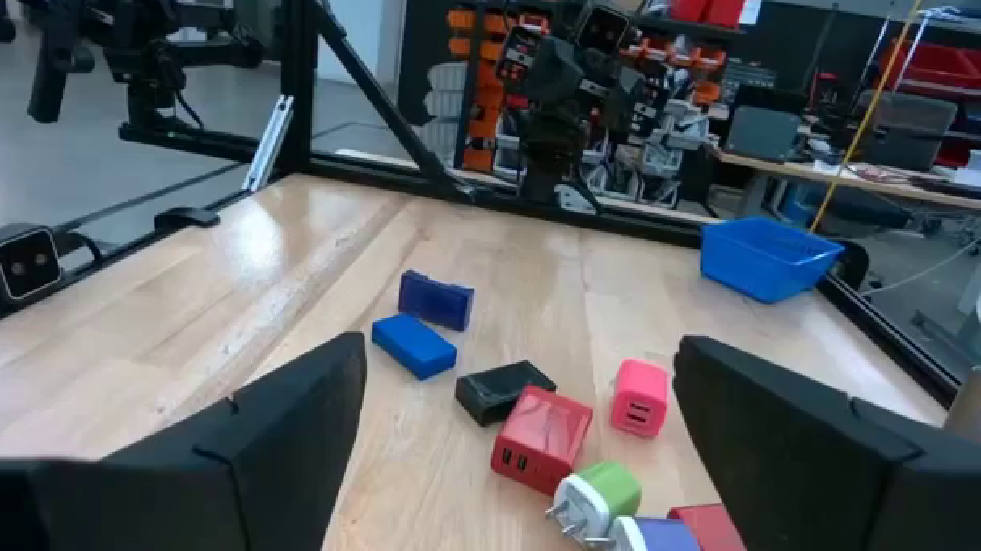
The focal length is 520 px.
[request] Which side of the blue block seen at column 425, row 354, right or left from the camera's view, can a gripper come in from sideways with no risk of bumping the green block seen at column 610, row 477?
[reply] left
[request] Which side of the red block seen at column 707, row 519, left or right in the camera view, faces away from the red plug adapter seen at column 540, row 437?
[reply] right
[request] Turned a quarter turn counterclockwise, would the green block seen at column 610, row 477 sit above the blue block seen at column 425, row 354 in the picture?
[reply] yes
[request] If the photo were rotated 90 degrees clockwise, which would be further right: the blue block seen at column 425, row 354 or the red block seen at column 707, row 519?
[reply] the blue block
